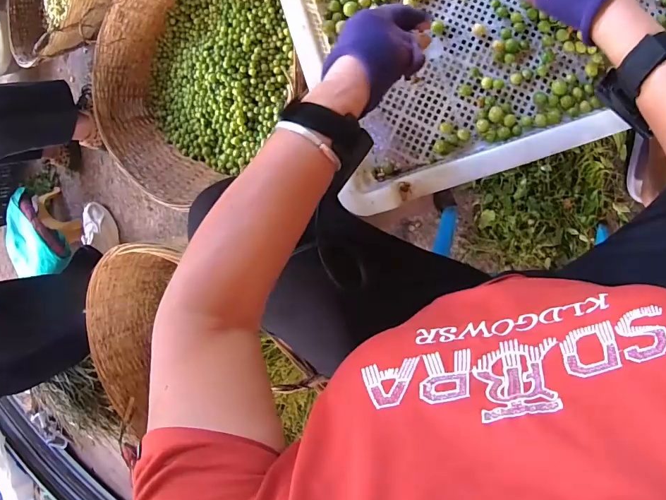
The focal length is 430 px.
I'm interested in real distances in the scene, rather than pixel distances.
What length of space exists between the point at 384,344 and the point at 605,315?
13.9cm

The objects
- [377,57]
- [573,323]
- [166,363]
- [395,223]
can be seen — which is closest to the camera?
[573,323]

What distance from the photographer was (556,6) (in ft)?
0.895

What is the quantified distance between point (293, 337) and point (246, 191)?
228 millimetres

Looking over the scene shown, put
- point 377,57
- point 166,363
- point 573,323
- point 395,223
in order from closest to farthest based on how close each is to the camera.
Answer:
point 573,323
point 166,363
point 377,57
point 395,223

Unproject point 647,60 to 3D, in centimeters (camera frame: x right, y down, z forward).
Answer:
(22.6, -13.0, 22.9)

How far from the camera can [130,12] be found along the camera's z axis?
2.643ft

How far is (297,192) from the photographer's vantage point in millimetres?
336

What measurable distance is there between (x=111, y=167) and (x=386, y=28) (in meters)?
1.046

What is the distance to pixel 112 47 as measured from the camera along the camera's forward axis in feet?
2.726

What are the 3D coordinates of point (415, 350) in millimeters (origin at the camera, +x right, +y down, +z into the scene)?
(48, 62, 254)

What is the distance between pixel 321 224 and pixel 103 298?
582 millimetres

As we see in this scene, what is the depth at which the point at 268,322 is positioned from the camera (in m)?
0.491

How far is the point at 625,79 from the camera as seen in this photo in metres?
0.257

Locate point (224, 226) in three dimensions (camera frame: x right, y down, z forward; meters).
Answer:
(-0.079, -0.016, 0.310)

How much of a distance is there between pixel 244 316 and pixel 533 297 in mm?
209

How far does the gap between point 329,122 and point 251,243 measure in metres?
0.114

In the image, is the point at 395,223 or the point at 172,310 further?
the point at 395,223

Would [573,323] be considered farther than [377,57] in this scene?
No

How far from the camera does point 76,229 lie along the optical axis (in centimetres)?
120.4

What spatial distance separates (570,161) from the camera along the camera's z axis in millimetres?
669

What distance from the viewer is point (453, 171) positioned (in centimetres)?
42.3
